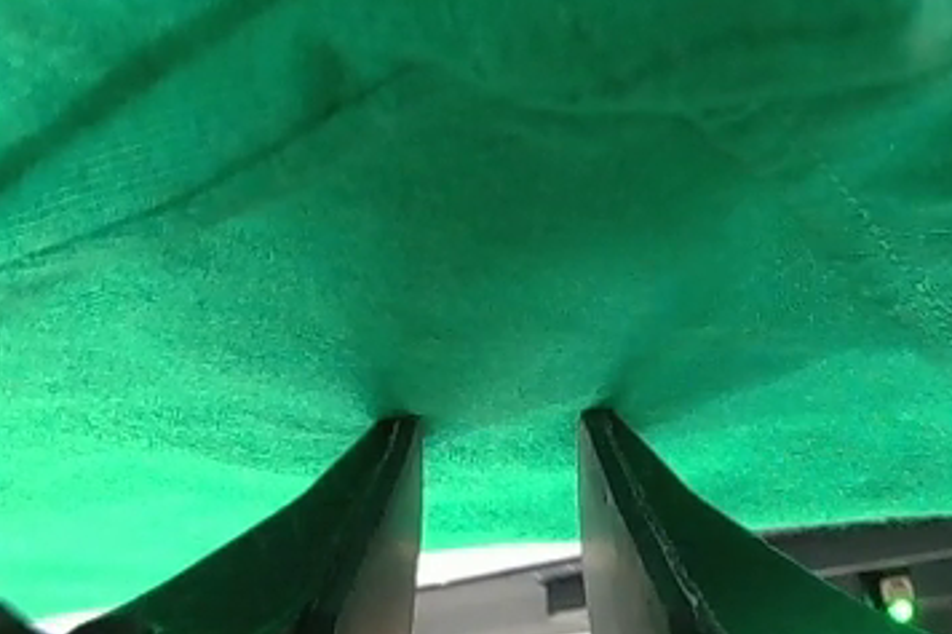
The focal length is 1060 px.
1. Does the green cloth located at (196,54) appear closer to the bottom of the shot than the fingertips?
no
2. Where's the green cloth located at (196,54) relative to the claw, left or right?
left
